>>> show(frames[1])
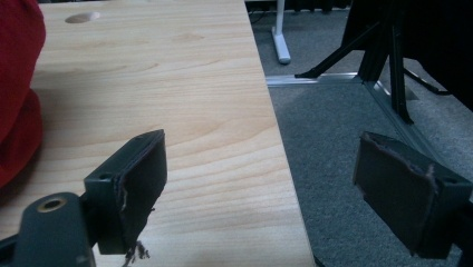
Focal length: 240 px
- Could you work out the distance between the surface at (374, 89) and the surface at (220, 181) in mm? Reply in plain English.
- Around 1311 millimeters.
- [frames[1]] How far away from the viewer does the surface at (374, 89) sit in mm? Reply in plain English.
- 1221 millimeters.
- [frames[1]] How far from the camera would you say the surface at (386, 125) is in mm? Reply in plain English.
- 1055 millimeters from the camera.
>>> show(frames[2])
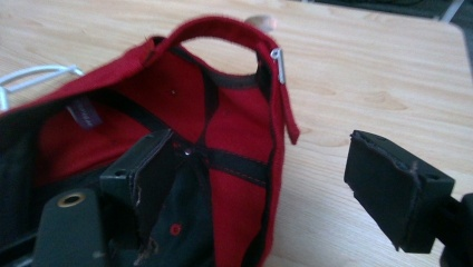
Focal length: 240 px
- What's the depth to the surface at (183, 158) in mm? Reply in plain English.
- About 201 millimeters from the camera.
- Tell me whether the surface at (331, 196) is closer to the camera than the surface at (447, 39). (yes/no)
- yes
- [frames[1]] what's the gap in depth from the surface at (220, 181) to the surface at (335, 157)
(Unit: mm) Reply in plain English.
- 795 millimeters.
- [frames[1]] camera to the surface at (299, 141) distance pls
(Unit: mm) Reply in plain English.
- The depth is 1012 millimeters.
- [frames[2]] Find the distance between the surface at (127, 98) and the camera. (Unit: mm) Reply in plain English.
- The depth is 206 millimeters.
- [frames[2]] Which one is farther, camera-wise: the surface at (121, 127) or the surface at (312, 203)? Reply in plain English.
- I'd go with the surface at (121, 127).
